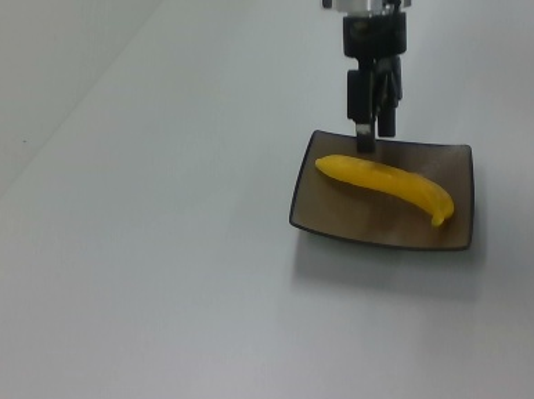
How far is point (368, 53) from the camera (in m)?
0.999
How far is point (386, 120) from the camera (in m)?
1.090
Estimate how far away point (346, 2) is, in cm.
99.8
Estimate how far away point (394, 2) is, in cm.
98.0
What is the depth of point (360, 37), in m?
1.001
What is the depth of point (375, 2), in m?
0.978
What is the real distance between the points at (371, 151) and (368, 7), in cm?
17.0
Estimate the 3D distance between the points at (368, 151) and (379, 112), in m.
0.098
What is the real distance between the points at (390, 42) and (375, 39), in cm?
1.9
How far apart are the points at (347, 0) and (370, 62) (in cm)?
7.8
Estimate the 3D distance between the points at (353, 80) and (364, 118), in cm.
4.5
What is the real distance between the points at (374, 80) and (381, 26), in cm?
6.4
